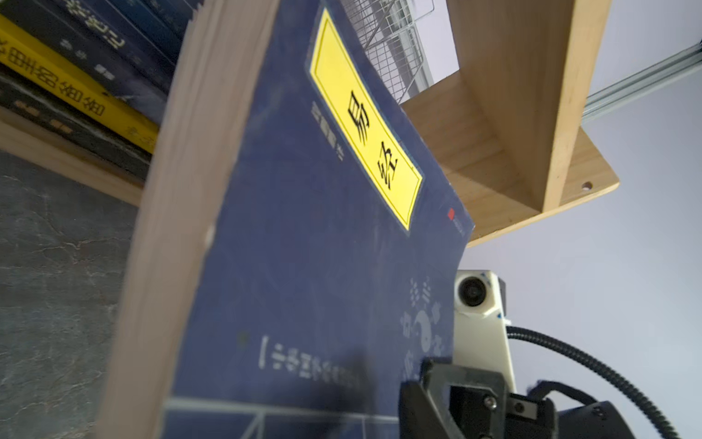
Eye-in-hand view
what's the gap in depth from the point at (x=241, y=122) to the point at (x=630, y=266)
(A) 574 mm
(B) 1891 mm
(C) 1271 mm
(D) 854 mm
(A) 574 mm
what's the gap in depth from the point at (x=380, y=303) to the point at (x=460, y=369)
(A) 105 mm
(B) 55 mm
(B) 55 mm
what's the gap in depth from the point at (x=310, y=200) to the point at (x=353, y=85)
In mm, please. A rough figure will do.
21 mm
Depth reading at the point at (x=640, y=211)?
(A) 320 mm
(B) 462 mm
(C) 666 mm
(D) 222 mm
(C) 666 mm
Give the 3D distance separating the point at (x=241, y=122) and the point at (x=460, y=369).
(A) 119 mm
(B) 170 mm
(B) 170 mm
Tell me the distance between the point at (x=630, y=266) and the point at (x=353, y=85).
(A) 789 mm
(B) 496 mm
(A) 789 mm
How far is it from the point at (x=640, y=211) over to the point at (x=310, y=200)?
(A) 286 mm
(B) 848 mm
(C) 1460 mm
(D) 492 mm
(B) 848 mm
